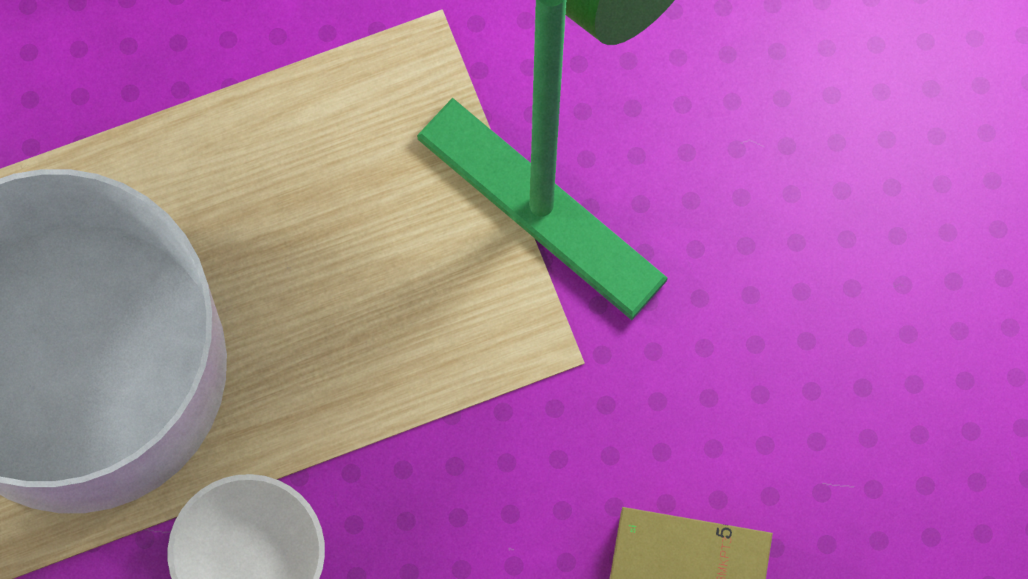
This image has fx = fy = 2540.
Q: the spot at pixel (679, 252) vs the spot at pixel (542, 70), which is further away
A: spot at pixel (679, 252)
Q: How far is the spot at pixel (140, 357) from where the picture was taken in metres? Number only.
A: 1.41
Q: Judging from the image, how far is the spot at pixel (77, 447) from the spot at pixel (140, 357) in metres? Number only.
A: 0.06
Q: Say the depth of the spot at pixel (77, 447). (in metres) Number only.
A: 1.39
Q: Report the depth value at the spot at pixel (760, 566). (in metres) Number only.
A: 1.35
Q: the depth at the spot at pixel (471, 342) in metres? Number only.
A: 1.41
